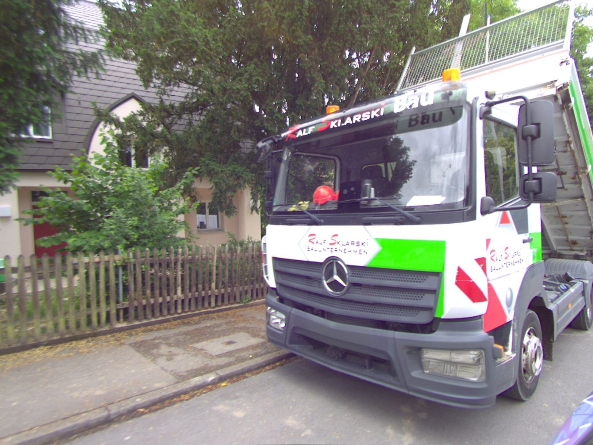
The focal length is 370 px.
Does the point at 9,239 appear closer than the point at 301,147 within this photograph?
No

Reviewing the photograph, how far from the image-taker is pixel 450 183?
271cm

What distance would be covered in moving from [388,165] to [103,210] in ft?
14.4

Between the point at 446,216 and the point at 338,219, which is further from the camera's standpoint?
the point at 338,219

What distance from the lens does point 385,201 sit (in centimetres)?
290

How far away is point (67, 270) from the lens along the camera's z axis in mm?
4769

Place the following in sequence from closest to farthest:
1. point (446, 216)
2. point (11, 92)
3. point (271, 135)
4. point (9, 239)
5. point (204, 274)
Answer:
point (446, 216) → point (271, 135) → point (11, 92) → point (204, 274) → point (9, 239)

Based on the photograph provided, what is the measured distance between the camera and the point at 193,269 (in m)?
5.89

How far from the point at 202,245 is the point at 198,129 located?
110 inches

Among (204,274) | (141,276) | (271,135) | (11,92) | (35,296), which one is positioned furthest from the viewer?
(35,296)

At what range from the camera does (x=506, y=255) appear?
6.82 m

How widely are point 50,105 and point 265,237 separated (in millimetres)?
3103

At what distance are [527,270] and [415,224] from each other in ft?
12.1

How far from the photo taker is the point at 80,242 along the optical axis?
5000 millimetres

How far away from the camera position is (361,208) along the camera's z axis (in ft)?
9.63

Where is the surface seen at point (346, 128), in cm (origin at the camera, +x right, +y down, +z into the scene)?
(45, -81, 329)

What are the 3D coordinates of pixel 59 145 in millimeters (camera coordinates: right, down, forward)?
(-7360, -2309, 11479)

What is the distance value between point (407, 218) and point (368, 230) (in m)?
0.33

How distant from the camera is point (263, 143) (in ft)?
11.6

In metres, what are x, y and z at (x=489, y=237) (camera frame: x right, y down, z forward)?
(1.35, 0.10, 2.54)

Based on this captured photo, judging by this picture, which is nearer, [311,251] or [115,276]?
[311,251]

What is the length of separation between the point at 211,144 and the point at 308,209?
215 inches

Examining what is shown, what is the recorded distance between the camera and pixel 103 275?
15.4 feet
